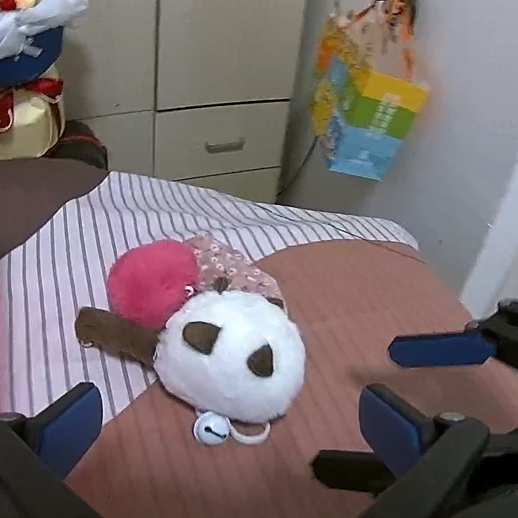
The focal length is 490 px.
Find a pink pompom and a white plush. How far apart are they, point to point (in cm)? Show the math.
Pink pompom: pixel (150, 281), depth ~ 29.4 cm
White plush: pixel (216, 381), depth ~ 25.4 cm
Difference in the image plane ~ 6.6 cm
Depth difference = 29.4 - 25.4 = 4.0 cm
Total distance = sqrt(difference in the image plane**2 + depth difference**2) = sqrt(6.6**2 + 4.0**2) = 7.7 cm
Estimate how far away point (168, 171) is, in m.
1.147
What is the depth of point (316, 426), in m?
0.291
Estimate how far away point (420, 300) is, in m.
0.400
